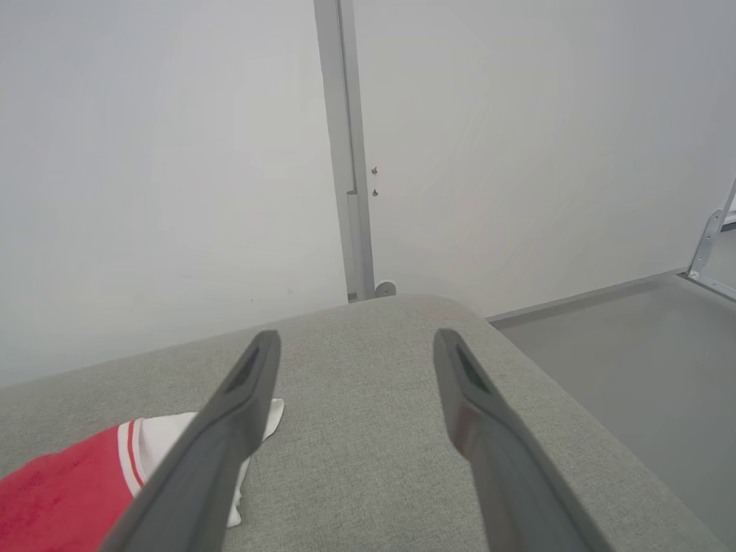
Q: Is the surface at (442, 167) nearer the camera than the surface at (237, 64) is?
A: no
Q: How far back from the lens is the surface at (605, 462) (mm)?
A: 298 millimetres
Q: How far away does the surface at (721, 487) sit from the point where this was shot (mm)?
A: 597 millimetres
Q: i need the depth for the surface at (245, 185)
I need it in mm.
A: 529 millimetres
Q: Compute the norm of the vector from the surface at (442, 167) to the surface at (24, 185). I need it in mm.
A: 614 millimetres
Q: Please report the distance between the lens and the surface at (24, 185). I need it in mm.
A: 436 millimetres
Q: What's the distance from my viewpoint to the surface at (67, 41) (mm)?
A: 392 millimetres
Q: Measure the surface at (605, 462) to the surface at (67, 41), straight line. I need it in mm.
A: 671 millimetres
